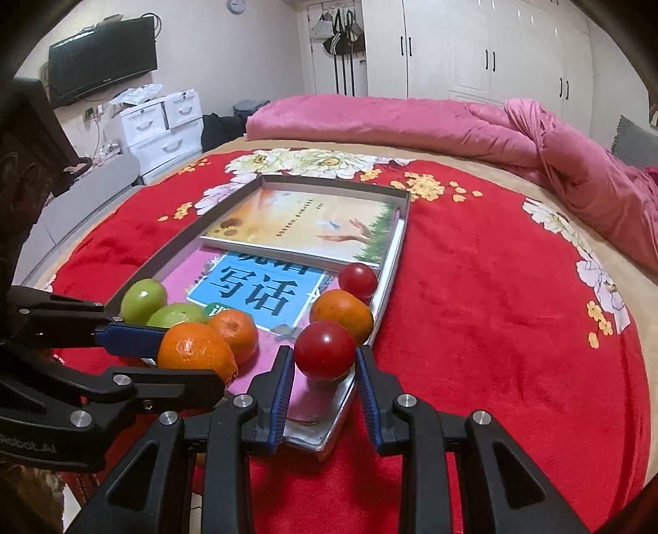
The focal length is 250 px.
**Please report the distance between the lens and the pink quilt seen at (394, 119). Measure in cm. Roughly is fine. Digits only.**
55

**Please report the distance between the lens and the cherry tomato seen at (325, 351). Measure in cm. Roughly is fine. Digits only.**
11

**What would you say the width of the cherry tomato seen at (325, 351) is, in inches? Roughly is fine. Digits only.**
1

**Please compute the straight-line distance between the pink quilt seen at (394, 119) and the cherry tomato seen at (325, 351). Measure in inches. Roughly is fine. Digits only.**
27

